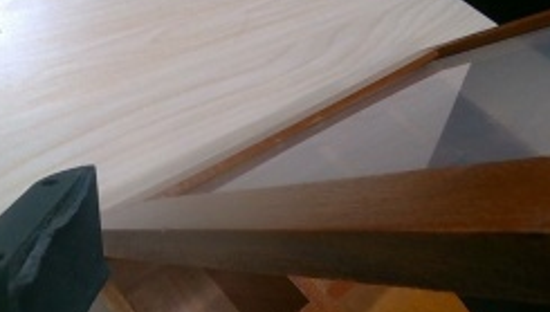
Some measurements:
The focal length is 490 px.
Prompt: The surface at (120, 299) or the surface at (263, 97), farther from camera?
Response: Out of the surface at (120, 299) and the surface at (263, 97), the one further from the camera is the surface at (263, 97).

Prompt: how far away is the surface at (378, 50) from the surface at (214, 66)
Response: A straight line from the surface at (214, 66) to the surface at (378, 50) would be 16.3 centimeters long.

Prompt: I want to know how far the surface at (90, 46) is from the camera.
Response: From where the picture was taken, the surface at (90, 46) is about 31.3 centimeters away.

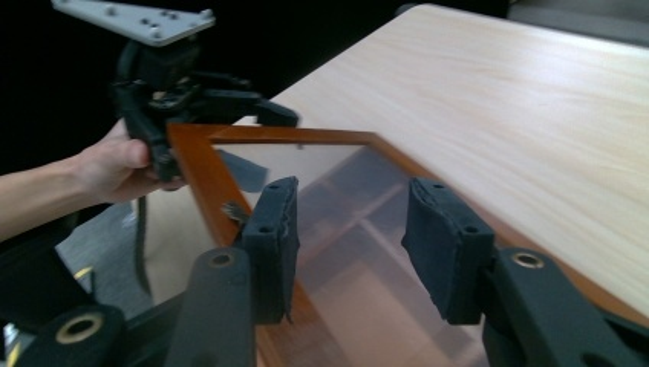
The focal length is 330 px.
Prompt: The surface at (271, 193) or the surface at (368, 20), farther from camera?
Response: Out of the surface at (271, 193) and the surface at (368, 20), the one further from the camera is the surface at (368, 20).

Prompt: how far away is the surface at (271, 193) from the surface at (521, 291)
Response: A straight line from the surface at (521, 291) to the surface at (271, 193) would be 5.9 centimeters long.

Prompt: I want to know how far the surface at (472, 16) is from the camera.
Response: From where the picture was taken, the surface at (472, 16) is about 52.8 centimeters away.

